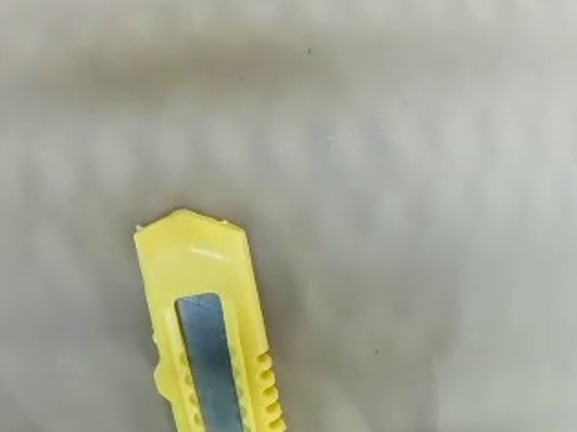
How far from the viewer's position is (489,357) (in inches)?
6.13

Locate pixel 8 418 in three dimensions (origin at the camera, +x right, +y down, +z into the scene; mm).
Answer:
(-68, 48, 145)

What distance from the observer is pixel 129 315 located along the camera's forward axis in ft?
0.471

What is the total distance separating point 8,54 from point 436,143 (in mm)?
95

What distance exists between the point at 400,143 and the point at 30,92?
3.17 inches

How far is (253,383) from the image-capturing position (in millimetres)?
137

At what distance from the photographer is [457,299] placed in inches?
5.98

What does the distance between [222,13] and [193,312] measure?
63 mm

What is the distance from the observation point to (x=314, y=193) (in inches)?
5.66

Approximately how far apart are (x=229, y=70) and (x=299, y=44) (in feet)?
0.051

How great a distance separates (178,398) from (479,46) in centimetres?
10.2

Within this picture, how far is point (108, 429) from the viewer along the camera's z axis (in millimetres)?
148

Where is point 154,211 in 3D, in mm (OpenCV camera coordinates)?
(-29, -1, 140)

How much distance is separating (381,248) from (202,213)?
0.133 feet

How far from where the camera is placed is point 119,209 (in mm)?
140

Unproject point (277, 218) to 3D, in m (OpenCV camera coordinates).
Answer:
(-0.002, 0.001, 0.144)

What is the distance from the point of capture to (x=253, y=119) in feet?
0.458

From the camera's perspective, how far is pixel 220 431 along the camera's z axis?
5.43 inches
